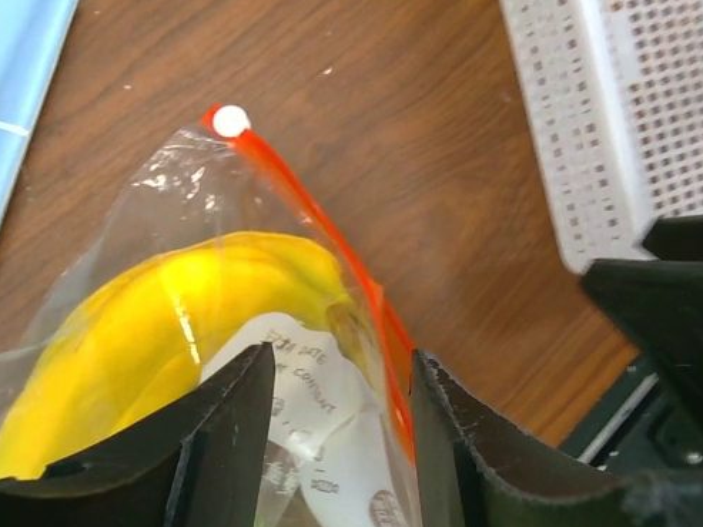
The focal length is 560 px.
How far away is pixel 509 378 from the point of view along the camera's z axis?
1.170 ft

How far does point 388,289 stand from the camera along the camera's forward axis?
1.074ft

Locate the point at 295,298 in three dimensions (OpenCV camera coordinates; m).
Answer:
(-0.023, 0.015, 0.237)

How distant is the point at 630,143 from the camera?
0.827ft

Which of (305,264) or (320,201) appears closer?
(305,264)

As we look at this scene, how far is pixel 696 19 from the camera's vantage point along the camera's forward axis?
0.405 meters

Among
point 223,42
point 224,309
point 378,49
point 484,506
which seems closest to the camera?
point 484,506

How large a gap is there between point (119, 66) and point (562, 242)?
27.7 cm

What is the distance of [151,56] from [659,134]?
0.343m

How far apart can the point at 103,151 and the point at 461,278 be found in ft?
0.694

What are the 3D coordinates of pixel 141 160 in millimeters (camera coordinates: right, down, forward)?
(-105, -52, 281)

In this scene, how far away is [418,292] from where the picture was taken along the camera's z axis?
33.3cm

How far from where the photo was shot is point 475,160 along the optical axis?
34.5cm

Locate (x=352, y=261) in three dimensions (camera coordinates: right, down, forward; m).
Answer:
(0.001, -0.001, 0.314)

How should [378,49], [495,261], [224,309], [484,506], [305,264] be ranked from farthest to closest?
[495,261] → [378,49] → [305,264] → [224,309] → [484,506]

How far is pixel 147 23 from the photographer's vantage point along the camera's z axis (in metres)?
0.281

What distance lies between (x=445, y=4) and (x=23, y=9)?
0.226 m

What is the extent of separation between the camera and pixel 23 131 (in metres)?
0.251

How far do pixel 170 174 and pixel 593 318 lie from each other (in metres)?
0.289

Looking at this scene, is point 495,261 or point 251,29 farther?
point 495,261

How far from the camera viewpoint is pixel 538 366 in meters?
0.364

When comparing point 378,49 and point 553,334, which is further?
point 553,334

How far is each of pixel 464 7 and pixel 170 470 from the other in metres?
0.339
